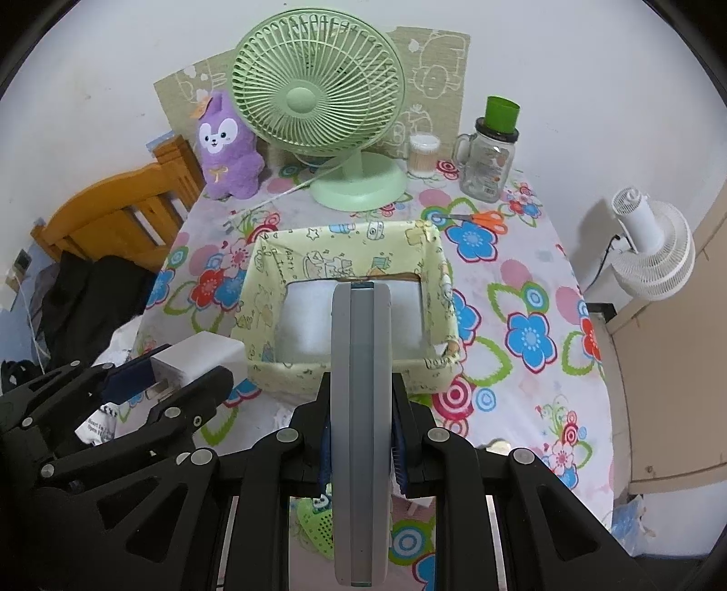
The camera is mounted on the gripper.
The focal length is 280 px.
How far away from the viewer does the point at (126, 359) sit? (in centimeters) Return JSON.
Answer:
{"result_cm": 46.5}
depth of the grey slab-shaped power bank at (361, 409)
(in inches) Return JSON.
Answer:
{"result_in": 3.4}
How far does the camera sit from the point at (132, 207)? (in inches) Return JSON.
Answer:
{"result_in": 22.2}
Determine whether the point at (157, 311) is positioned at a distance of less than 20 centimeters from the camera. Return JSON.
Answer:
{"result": false}
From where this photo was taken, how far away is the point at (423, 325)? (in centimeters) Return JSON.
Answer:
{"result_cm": 32.4}
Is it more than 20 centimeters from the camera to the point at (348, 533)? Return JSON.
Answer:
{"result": false}
